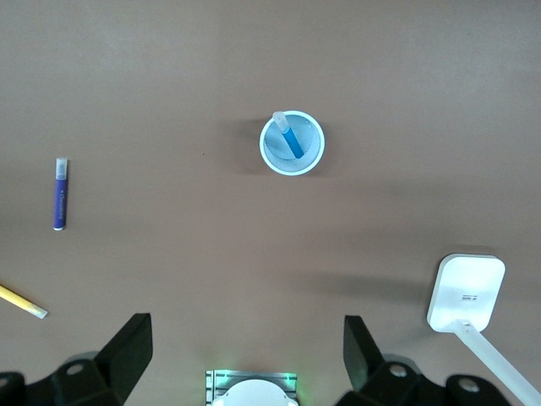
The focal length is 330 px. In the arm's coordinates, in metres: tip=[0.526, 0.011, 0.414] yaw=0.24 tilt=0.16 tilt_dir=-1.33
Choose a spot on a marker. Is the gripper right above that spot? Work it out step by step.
Marker: pixel (287, 138)
Spot straight below the gripper: (263, 172)
Offset right in the picture ≈ 0.038 m
Offset up in the picture ≈ 0.063 m
Picture right, in the arm's axes = (cos(yaw), sin(yaw)) = (cos(0.24), sin(0.24)) = (0.971, 0.238)
Picture up, in the arm's axes = (-sin(yaw), cos(yaw)) = (-0.238, 0.971)
Move = offset right × picture right + offset up × picture up = 0.038 × (0.971, 0.238) + 0.063 × (-0.238, 0.971) = (0.022, 0.070) m
Target = tip + move = (0.526, 0.011) + (0.022, 0.070) = (0.548, 0.081) m
Length of the move = √(0.022² + 0.070²) = 0.073 m
Lined up (within 0.02 m)? 0.073 ≥ 0.02, so no
